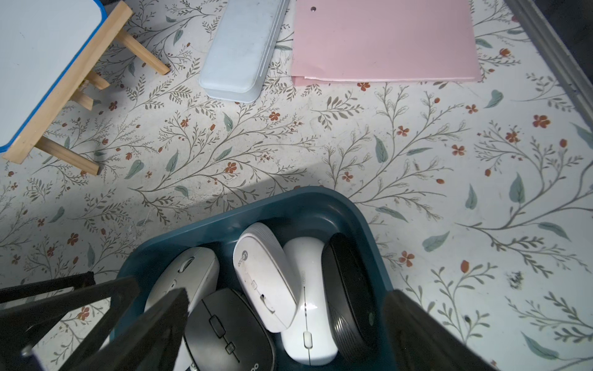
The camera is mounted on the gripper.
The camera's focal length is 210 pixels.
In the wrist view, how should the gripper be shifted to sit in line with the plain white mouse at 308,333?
18 mm to the right; 105 mm down
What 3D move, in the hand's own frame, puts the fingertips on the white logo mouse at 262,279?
22 mm to the left; 64 mm down; 64 mm forward
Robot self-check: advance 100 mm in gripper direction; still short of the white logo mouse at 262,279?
no
